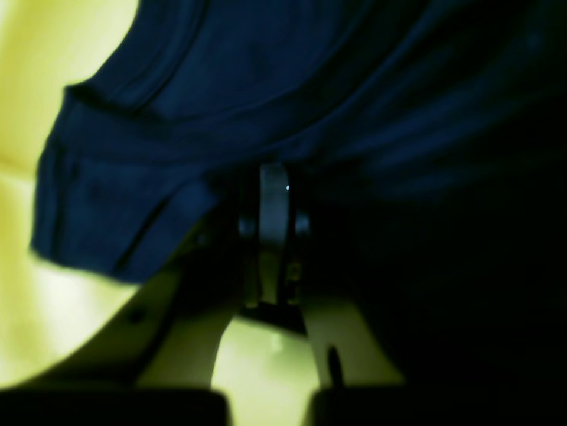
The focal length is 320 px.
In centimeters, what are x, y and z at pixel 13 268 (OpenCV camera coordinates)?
(-11.1, 2.3, 12.6)

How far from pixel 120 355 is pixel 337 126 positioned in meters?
0.097

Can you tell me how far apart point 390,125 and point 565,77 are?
0.207ft

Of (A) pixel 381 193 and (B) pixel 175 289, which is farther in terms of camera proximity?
(A) pixel 381 193

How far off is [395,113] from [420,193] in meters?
0.030

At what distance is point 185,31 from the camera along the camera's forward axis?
0.400 feet

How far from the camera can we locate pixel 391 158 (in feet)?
0.389

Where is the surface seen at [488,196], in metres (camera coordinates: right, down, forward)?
(0.074, -0.006, 0.120)

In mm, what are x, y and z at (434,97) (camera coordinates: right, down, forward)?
(54, -41, 118)

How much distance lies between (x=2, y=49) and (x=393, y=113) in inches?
6.35

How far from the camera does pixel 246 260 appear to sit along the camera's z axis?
9.8cm

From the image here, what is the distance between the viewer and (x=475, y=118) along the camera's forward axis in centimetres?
11.9

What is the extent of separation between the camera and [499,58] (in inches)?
4.62

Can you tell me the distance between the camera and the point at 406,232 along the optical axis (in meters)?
0.119

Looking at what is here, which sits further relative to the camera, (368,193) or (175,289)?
(368,193)

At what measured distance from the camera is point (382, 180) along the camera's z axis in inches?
4.64

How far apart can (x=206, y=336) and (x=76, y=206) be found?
0.084 m

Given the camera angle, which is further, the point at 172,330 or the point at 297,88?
the point at 297,88

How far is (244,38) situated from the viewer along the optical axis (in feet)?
0.399

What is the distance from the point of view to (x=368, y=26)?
117 millimetres

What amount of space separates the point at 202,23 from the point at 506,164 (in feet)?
0.407
